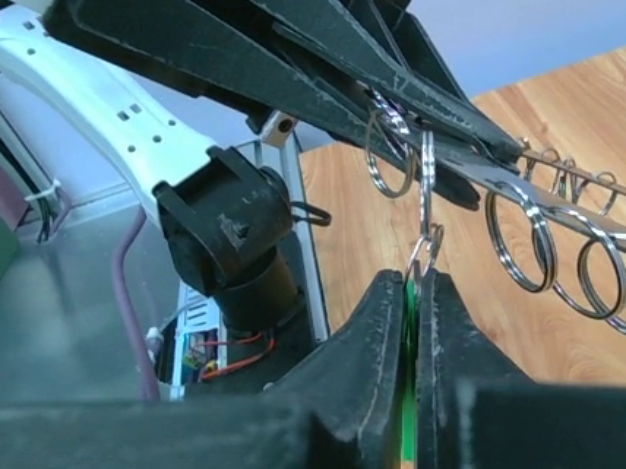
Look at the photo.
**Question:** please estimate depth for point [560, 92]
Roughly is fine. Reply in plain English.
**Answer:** About 66 cm from the camera.

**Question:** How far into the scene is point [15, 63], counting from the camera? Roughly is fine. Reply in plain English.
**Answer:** Looks like 49 cm.

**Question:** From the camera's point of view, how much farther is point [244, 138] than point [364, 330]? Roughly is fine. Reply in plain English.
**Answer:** Around 68 cm deeper.

